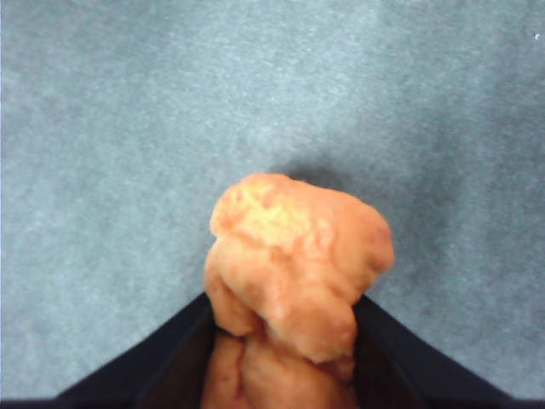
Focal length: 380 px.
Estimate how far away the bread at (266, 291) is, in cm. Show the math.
Actual size ≈ 4.0 cm
Edges: (205, 290), (361, 294)
Size in pixels = √((361 − 205)² + (294 − 290)²) = 156 px
Distance from the camera = focal length × actual size ÷ size in pixels = 380 × 4.0 ÷ 156 = 9.7 cm
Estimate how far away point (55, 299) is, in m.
0.144
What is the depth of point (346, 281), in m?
0.093
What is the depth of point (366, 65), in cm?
14.1
